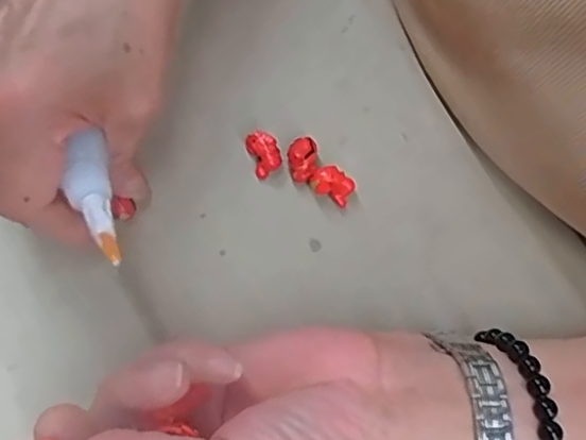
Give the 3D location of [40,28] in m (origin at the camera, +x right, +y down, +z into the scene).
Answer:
(-0.085, -0.064, 0.208)

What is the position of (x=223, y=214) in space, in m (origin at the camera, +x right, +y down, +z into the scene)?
(-0.032, -0.003, 0.287)

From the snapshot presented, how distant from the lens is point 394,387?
21.1 cm

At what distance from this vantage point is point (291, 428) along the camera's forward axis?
0.19 m

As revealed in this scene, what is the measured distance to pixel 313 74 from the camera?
0.30 meters

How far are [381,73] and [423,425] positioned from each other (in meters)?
0.17

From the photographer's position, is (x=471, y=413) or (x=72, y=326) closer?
(x=471, y=413)

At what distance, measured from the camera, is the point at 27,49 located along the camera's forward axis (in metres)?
0.21

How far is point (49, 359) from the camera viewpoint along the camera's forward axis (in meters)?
0.27

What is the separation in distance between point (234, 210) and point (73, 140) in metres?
0.09

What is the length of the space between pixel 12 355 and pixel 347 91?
0.645 ft

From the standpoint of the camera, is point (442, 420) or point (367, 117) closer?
point (442, 420)

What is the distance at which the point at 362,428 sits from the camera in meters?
0.20

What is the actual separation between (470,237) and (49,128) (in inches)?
7.31

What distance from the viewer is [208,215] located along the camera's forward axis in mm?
286

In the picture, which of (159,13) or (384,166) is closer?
(159,13)

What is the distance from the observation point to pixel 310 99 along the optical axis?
0.988 feet

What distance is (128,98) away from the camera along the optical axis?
230 mm

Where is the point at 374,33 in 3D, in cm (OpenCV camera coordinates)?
(4.1, -9.4, 31.2)

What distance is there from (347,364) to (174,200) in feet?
0.38

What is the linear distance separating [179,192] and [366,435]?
0.465 feet
